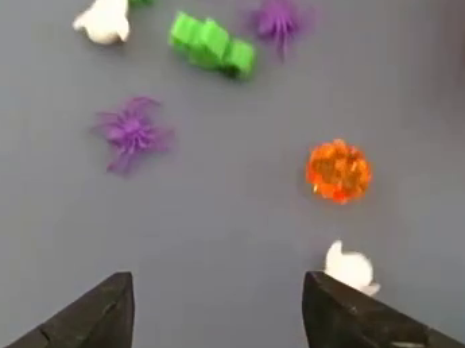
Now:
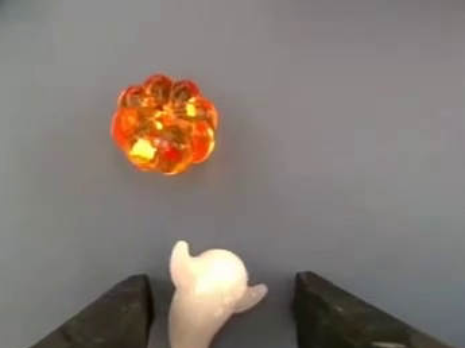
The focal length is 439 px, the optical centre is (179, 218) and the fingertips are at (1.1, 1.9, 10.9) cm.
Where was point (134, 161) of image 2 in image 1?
[314, 190]
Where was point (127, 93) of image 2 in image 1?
[319, 148]
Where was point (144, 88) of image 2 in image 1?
[331, 147]
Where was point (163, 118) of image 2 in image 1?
[341, 167]
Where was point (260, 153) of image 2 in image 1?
[393, 201]
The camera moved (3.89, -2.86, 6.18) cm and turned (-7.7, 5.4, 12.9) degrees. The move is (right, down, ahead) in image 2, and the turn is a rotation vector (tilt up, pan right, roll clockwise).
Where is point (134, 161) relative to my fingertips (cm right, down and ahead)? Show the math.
In image 1: (314, 190)
Lens distortion: small
Corrected for the turn = (314, 190) rotated by (7.7, -5.4, -12.9) degrees = (256, 107)
Disparity in x = 256 − 134 = 122 px
Pixels from centre = 256 − 179 = 77 px
Depth = (focal length × move right − pixels from centre × move ahead) ÷ disparity = (439 × 3.89 − 77 × 6.18) ÷ 122 = (1707.71 − 475.86) ÷ 122 = 1231.85 ÷ 122 = 10.1 cm
Right of the camera = (x − centre x) × depth ÷ focal length = (134 − 179) × 10.1 ÷ 439 = -1.0 cm
Down from the camera = (y − centre y) × depth ÷ focal length = (161 − 218) × 10.1 ÷ 439 = -1.3 cm
From the fingertips = (right, down, depth) − fingertips = (-1.0, -1.3, 10.1) − (1.1, 1.9, 10.9) = (-2.1, -3.2, -0.8) cm
Would the fingertips close on that exact spot? no
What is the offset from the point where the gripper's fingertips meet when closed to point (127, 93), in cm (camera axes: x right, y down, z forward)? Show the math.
In image 1: (319, 148)
Lens distortion: small
Corrected for the turn = (319, 148) rotated by (7.7, -5.4, -12.9) degrees = (253, 63)
Disparity in x = 253 − 127 = 126 px
Pixels from centre = 253 − 179 = 74 px
Depth = (focal length × move right − pixels from centre × move ahead) ÷ disparity = (439 × 3.89 − 74 × 6.18) ÷ 126 = (1707.71 − 457.32) ÷ 126 = 1250.39 ÷ 126 = 9.9 cm
Right of the camera = (x − centre x) × depth ÷ focal length = (127 − 179) × 9.9 ÷ 439 = -1.2 cm
Down from the camera = (y − centre y) × depth ÷ focal length = (93 − 218) × 9.9 ÷ 439 = -2.8 cm
From the fingertips = (right, down, depth) − fingertips = (-1.2, -2.8, 9.9) − (1.1, 1.9, 10.9) = (-2.3, -4.7, -1.0) cm
Would the fingertips close on that exact spot? no
